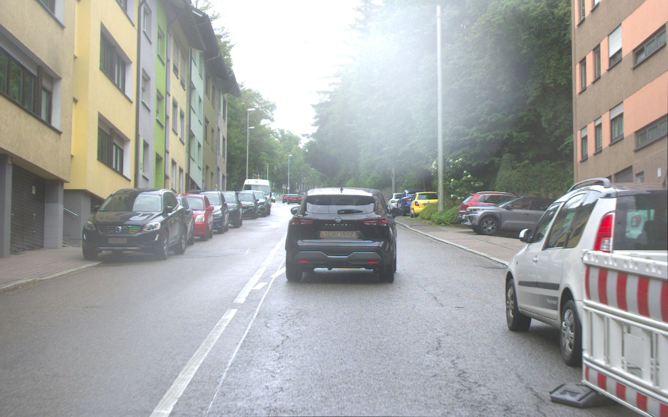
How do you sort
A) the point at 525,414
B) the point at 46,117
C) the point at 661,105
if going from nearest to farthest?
1. the point at 525,414
2. the point at 46,117
3. the point at 661,105

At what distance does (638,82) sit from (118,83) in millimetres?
17048

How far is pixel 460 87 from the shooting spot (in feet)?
188

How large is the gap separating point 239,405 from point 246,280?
11.8 meters

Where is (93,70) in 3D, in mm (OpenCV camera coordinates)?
(-6898, -3863, 34475)

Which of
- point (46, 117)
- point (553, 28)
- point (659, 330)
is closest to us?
point (659, 330)

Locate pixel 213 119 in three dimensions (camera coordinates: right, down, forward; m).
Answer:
(-6.83, -4.86, 68.49)

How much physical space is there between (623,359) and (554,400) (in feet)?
2.53

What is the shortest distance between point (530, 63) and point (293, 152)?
130ft

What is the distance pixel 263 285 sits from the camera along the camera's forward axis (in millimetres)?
19232

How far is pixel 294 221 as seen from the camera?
1903cm

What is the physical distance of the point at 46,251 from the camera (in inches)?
1153

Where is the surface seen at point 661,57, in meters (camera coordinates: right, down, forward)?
(10.20, -4.52, 36.92)

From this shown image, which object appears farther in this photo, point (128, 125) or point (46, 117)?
point (128, 125)

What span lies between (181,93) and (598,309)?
154 feet

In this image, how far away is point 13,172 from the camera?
2645 centimetres

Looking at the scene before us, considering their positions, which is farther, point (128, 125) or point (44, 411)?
point (128, 125)

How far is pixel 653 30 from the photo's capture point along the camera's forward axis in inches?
1489

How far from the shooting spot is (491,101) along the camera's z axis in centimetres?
5683

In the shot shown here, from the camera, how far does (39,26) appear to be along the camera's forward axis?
27.5 metres

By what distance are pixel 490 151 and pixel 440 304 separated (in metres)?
40.9

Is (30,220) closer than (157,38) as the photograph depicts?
Yes

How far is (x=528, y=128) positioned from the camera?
185 ft
